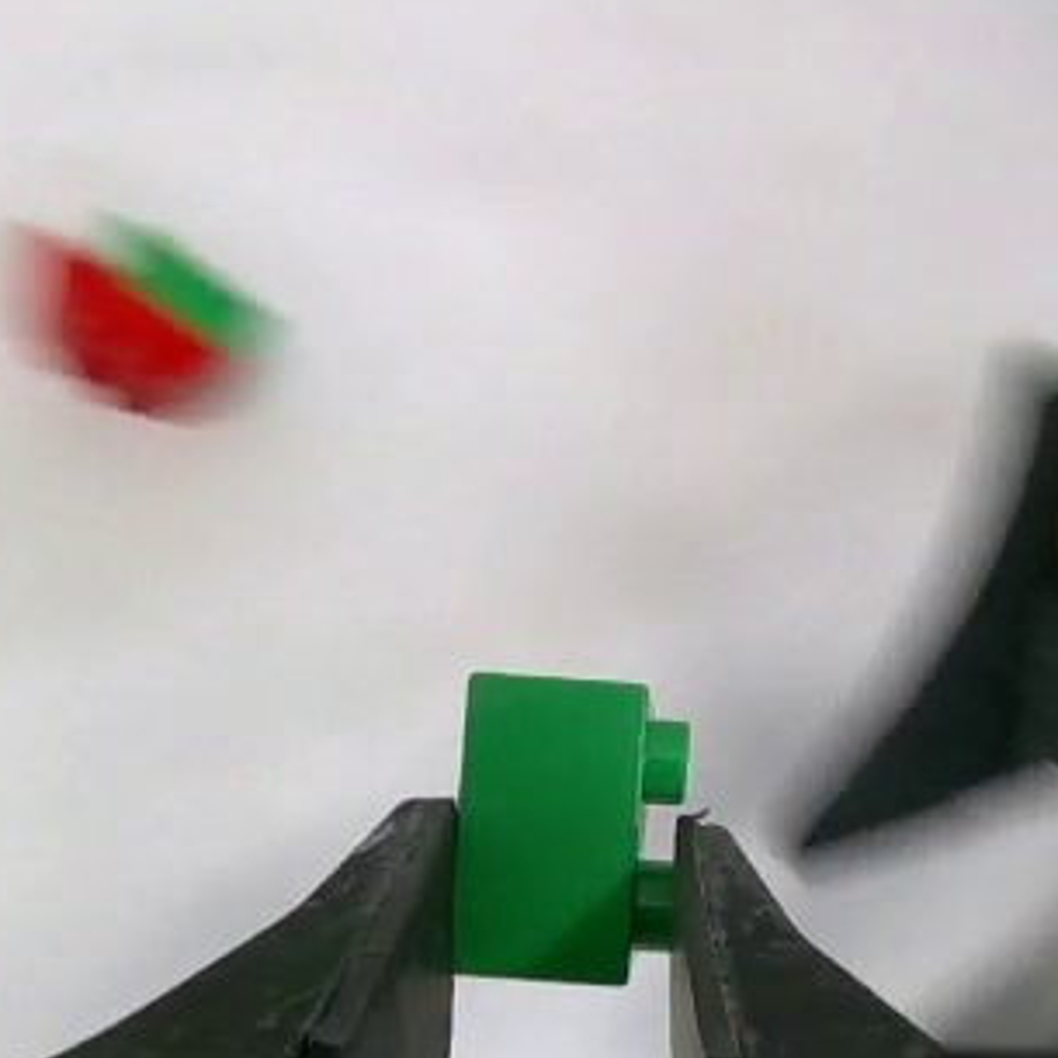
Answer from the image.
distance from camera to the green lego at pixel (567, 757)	14.1cm
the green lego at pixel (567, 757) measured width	1.9cm
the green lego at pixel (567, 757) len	3.1cm
